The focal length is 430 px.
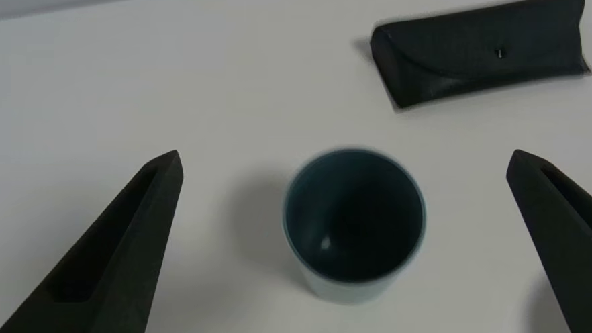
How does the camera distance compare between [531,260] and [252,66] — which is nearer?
[531,260]

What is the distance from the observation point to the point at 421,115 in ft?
1.16

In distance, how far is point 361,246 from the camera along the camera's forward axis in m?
0.31

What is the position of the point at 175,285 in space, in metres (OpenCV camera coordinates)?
(-0.086, 0.086, 0.311)

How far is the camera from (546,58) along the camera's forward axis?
1.117ft

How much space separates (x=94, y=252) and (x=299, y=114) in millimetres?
287

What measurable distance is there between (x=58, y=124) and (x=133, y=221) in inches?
13.38

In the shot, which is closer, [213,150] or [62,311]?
[62,311]

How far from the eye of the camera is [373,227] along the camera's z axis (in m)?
0.30

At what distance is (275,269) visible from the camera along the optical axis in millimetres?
310

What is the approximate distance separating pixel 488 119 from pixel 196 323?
272 millimetres

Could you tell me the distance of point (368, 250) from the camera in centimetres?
30.7

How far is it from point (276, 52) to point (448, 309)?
255mm

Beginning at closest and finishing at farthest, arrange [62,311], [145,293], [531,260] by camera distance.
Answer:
[62,311]
[145,293]
[531,260]

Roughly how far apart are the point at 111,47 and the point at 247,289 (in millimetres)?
265

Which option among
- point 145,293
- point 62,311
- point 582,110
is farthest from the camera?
point 582,110

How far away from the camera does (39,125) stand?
0.38 m

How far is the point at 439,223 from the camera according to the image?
0.31m

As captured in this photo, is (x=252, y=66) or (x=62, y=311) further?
(x=252, y=66)

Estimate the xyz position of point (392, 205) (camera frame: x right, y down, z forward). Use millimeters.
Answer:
(59, 24, 265)

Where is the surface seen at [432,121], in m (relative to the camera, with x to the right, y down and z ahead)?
(0.111, -0.036, 0.349)

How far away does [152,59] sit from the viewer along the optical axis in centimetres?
40.1

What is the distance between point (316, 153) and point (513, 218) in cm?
15.4
